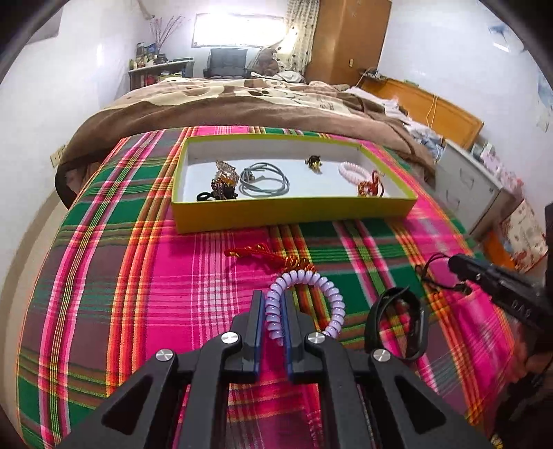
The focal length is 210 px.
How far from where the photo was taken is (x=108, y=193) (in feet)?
0.640

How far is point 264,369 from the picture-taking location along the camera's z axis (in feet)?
0.370

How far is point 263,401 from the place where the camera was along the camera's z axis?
0.098 meters

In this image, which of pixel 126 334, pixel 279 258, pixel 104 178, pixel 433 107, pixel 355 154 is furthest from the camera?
pixel 433 107

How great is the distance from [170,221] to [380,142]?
0.872 m

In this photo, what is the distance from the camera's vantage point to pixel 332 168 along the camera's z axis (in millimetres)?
292

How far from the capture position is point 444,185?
2.632ft

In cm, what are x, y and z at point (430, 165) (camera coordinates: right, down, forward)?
(78.5, -38.0, 80.6)

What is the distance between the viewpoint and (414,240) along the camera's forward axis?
8.54 inches

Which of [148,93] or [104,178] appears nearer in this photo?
[104,178]

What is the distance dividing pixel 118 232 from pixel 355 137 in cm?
82.0

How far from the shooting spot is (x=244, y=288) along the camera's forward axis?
0.149 meters

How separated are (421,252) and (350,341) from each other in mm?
151

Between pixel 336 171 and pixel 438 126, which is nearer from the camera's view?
pixel 336 171

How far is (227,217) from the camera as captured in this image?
0.563 feet

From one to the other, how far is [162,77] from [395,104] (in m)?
2.417

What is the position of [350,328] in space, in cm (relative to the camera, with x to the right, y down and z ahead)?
(5.5, 6.3, 13.8)

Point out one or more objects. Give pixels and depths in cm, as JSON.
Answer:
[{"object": "plaid cloth", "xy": [138, 294], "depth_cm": 12.9}]
